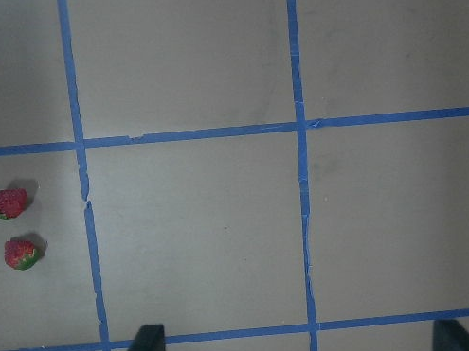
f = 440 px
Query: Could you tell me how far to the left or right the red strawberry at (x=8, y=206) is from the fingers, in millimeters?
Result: left: 283mm
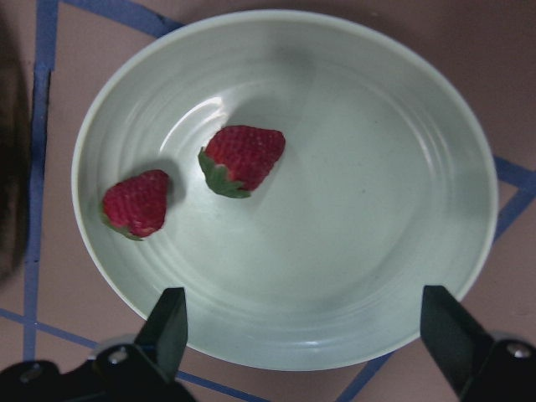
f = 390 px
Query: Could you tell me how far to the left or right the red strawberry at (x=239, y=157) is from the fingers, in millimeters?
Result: left: 27mm
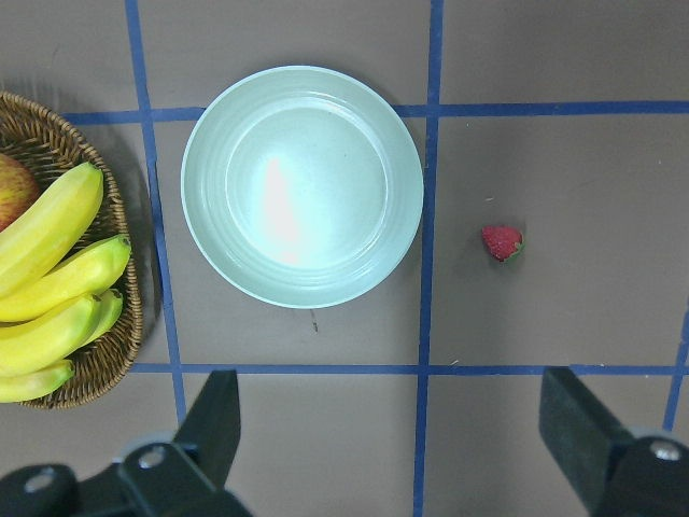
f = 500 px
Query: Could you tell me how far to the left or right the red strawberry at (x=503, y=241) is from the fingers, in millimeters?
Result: right: 107mm
